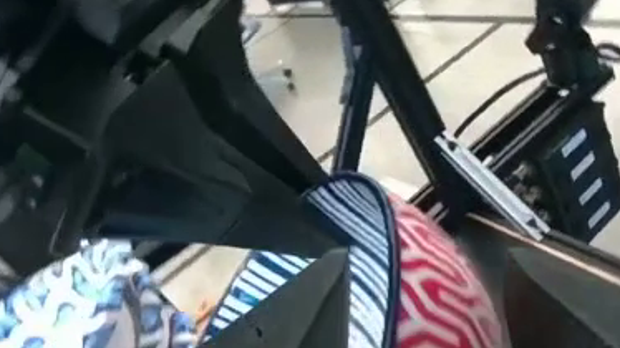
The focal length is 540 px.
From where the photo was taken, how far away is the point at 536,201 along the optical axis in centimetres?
66.1

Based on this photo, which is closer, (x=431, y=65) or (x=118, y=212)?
(x=118, y=212)

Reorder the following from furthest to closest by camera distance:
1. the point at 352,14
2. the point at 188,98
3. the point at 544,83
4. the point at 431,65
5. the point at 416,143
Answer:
the point at 431,65 → the point at 544,83 → the point at 416,143 → the point at 352,14 → the point at 188,98

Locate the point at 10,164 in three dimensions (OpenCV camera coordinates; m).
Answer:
(-0.066, -0.002, 0.128)

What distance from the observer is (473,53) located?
2785 mm

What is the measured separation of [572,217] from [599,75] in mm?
188

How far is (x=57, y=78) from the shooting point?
0.133 meters

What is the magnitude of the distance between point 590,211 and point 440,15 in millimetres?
3023

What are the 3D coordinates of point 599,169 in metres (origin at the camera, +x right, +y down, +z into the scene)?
(0.383, -0.006, 0.667)

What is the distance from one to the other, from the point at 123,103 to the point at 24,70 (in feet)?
0.069

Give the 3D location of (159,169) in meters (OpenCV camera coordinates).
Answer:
(-0.039, -0.001, 0.150)

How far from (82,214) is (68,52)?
0.040 m

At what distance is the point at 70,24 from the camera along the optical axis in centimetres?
14.0

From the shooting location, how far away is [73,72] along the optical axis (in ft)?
0.450

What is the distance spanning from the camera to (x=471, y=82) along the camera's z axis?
2.541 metres

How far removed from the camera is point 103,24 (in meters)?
0.144

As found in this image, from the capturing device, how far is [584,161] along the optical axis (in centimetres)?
65.3

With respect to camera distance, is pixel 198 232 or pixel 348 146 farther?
pixel 348 146

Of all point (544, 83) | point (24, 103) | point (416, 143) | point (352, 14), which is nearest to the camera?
point (24, 103)

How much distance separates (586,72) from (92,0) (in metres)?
0.652

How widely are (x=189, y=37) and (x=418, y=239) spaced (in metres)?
0.084

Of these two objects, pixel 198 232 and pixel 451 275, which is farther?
pixel 198 232

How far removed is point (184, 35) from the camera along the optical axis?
6.08 inches
